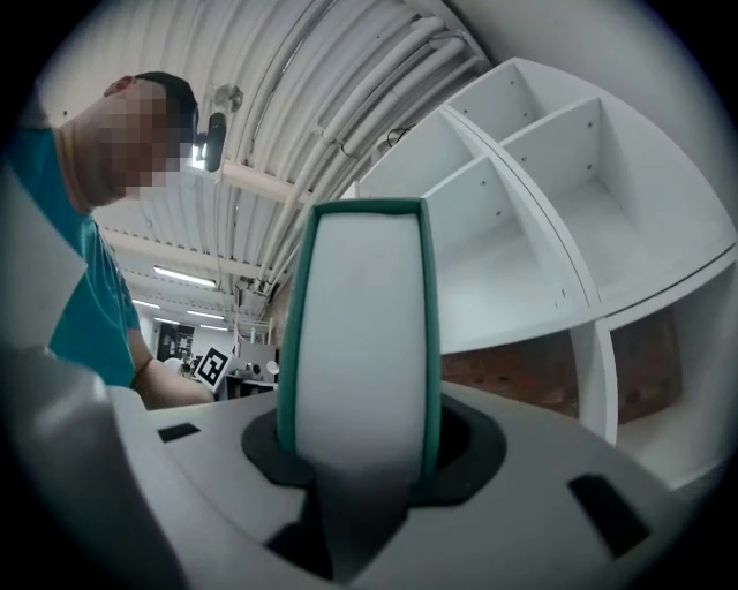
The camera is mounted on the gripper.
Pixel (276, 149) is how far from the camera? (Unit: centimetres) 116.2 cm.
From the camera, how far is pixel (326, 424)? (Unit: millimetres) 61 mm.
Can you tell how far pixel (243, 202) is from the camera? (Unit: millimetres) 1602 mm.
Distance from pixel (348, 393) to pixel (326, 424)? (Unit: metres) 0.017 m.
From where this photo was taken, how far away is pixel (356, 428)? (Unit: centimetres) 6.1 cm.
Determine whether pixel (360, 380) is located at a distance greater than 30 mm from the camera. Yep.
